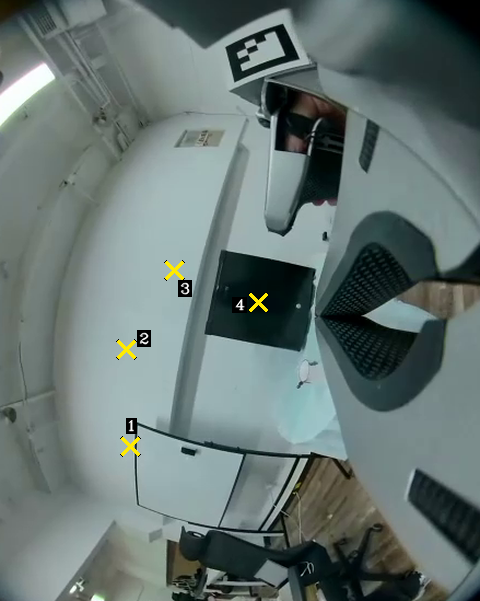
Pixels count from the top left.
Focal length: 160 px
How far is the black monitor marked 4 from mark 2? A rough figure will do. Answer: 1185 mm.
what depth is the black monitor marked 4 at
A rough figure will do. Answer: 730 mm.
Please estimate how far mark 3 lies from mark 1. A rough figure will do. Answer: 1691 mm.
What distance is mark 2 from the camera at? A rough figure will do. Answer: 1163 mm.
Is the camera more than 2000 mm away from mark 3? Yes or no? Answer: No.
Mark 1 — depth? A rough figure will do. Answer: 1015 mm.
